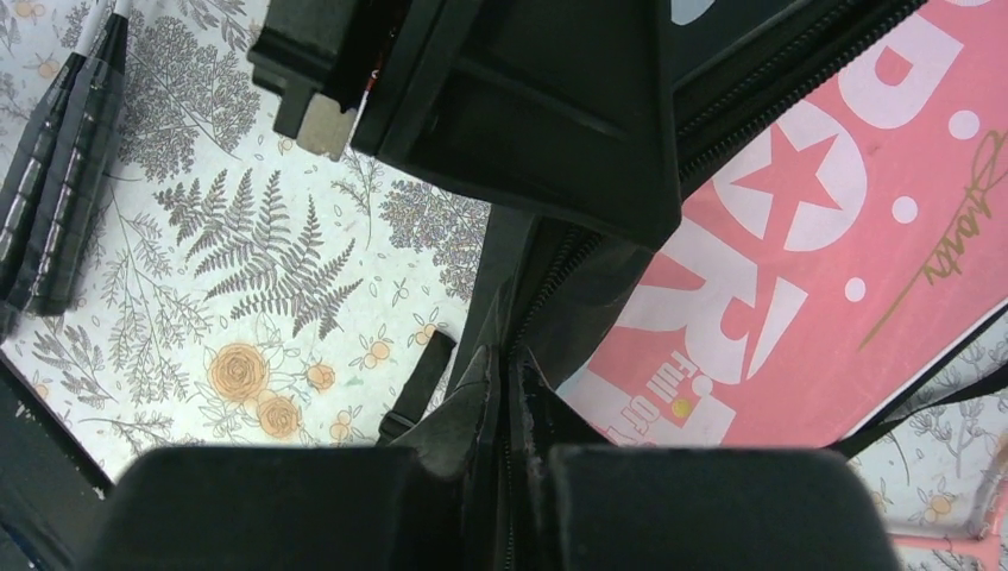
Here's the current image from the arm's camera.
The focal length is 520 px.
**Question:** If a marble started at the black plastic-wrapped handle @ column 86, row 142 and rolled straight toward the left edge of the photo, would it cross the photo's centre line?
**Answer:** no

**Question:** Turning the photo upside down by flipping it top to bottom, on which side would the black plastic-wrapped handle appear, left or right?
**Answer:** left

